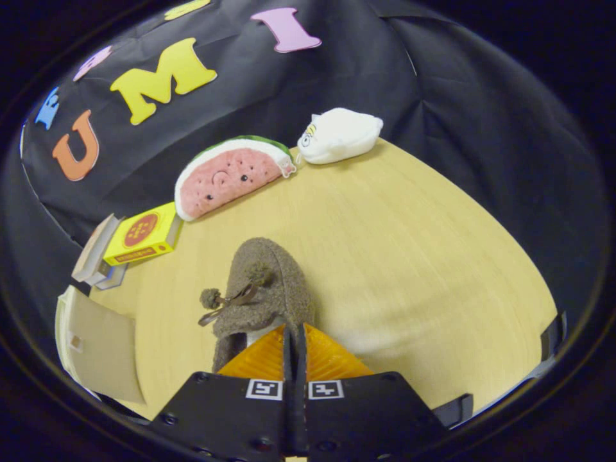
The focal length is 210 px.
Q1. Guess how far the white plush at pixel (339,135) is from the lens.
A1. 385 millimetres.

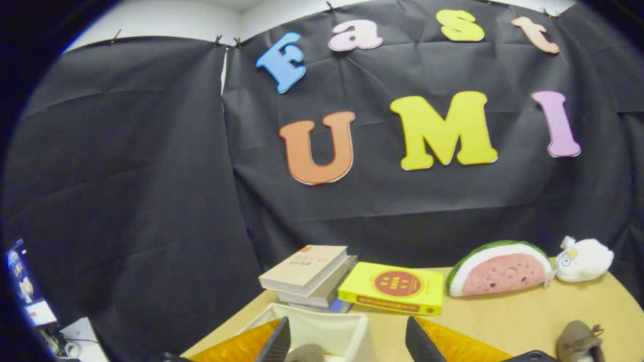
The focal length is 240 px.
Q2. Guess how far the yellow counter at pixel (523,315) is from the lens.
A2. 298 millimetres.

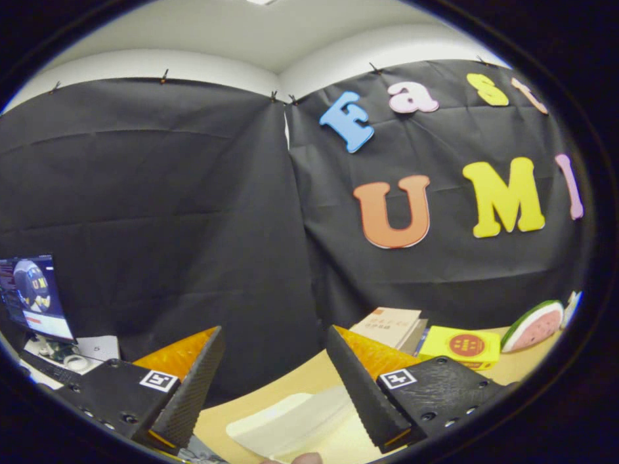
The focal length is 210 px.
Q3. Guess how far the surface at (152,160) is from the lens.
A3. 592 millimetres.

